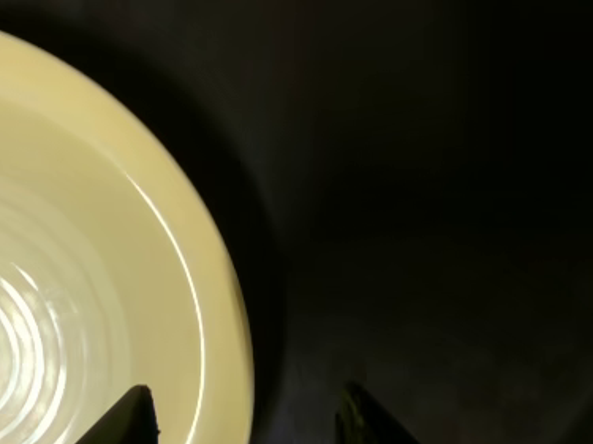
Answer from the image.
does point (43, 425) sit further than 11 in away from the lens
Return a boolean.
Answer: false
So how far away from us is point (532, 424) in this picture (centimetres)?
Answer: 16.3 cm or so.
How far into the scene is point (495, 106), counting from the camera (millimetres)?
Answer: It's 152 mm away.
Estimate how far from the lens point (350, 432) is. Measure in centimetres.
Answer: 8.4 cm or so.
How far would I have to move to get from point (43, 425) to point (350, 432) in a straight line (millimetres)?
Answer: ~109 mm
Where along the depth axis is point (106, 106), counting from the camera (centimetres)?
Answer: Maybe 13.4 cm.
